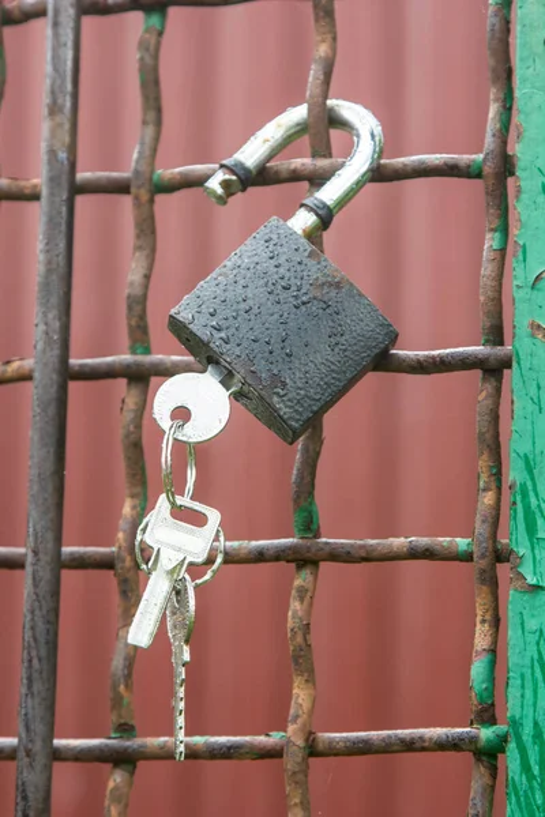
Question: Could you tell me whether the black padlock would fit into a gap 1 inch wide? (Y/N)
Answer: N

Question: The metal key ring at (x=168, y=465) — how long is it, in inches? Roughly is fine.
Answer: 1 inch

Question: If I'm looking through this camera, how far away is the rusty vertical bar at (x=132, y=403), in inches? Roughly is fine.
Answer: 23 inches

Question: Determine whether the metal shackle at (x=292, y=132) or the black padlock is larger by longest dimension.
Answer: the black padlock

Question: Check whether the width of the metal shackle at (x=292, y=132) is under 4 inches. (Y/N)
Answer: Y

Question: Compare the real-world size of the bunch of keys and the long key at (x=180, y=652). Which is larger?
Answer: the bunch of keys

